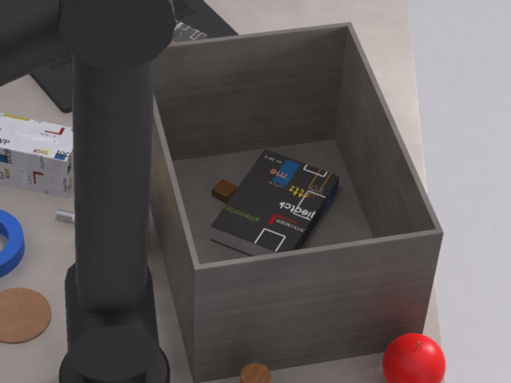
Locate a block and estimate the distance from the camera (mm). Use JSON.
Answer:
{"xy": [223, 191], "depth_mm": 1916}

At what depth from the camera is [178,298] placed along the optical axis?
173.5cm

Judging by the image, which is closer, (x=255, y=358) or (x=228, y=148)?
(x=255, y=358)

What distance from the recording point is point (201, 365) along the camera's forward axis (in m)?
1.68

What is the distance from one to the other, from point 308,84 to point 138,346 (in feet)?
1.78

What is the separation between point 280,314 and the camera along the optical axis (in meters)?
1.64

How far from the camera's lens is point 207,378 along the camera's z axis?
5.584 feet

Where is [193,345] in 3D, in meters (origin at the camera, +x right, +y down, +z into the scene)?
(-0.075, 0.187, 1.648)

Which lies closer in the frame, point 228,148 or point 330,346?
point 330,346

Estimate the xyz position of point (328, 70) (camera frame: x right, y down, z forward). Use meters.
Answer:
(0.103, -0.171, 1.915)

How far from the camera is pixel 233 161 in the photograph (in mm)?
1977

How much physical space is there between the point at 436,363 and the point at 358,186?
346 millimetres

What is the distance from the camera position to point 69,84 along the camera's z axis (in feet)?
6.78

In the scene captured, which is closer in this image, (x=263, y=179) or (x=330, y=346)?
(x=330, y=346)

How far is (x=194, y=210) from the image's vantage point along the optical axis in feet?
6.25

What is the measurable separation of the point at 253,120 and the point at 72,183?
27.4 cm

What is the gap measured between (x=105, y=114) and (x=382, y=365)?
0.57 meters

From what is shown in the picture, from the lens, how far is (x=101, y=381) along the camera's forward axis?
63.76 inches
